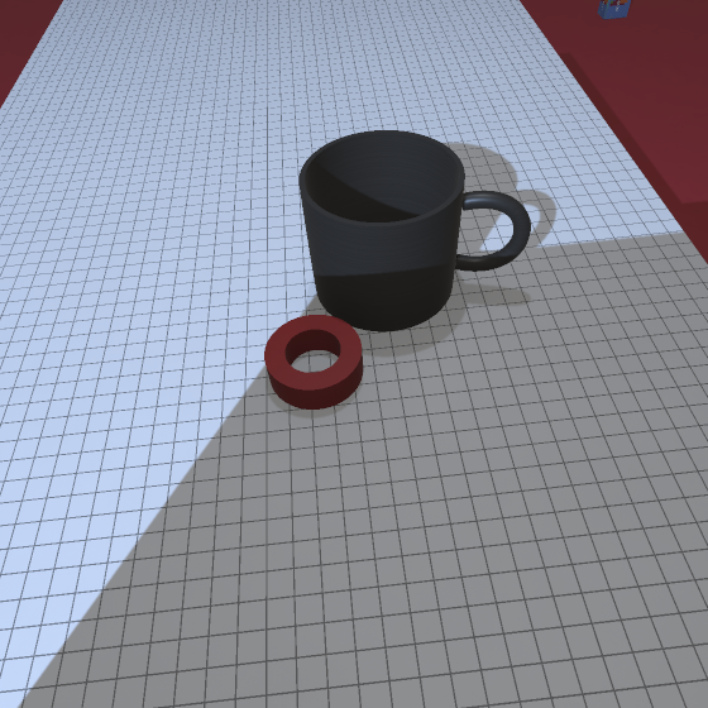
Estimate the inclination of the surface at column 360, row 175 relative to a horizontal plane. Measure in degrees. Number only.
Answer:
90
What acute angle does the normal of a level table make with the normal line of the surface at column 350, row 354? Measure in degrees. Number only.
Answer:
0
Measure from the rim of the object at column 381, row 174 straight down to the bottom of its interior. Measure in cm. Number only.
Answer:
7.3
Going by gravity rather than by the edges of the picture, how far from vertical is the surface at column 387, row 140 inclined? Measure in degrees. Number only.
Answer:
0
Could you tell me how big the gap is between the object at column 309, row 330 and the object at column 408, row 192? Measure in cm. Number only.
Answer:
1.2
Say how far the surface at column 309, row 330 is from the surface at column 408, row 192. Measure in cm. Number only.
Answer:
11.9
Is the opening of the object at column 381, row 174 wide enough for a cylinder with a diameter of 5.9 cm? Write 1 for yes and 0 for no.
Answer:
1
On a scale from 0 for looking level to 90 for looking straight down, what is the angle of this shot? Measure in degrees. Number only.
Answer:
50
